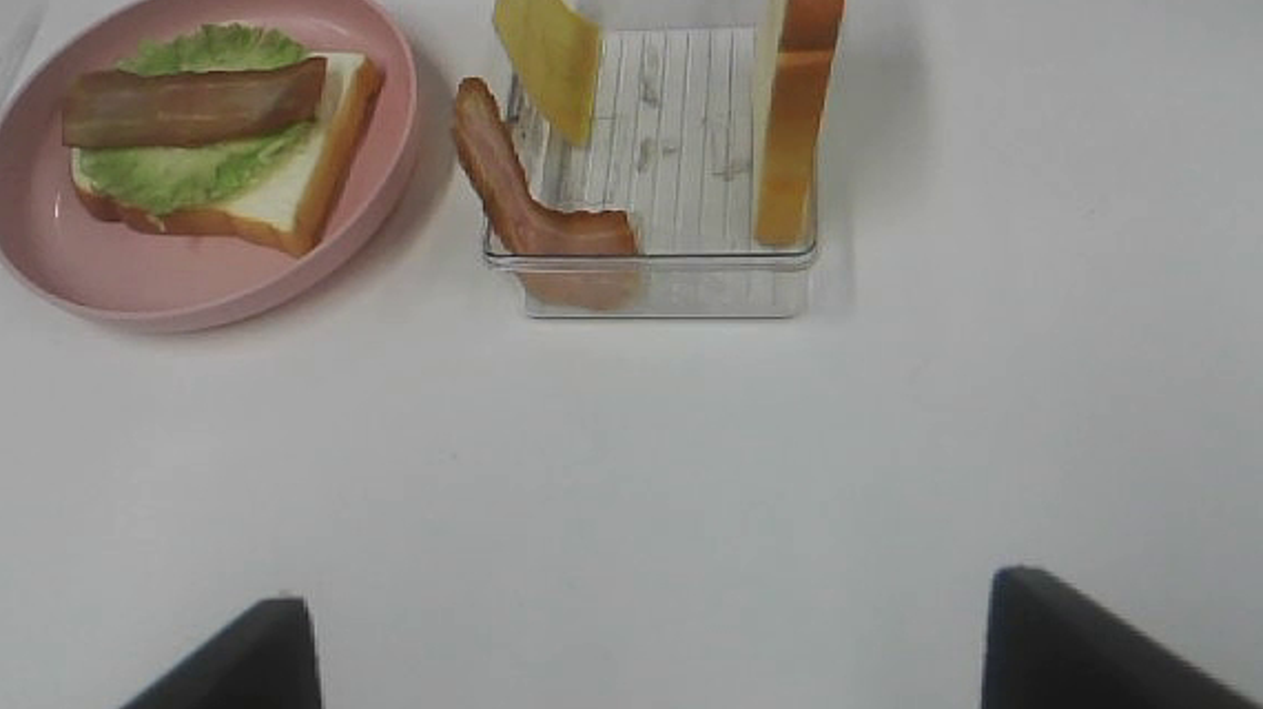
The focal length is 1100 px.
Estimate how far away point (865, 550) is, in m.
0.405
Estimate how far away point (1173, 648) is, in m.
0.375
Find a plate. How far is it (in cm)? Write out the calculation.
Location: (114, 273)
Edge pixels: (0, 256), (410, 51)
Span in pixels = sqrt((410 - 0)**2 + (256 - 51)**2) = 458 px
Physical span ~ 20.2 cm
Distance = focal length * physical span / span in pixels = 1100 * 20.2 / 458 = 48.5 cm
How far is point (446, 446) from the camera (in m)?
0.448
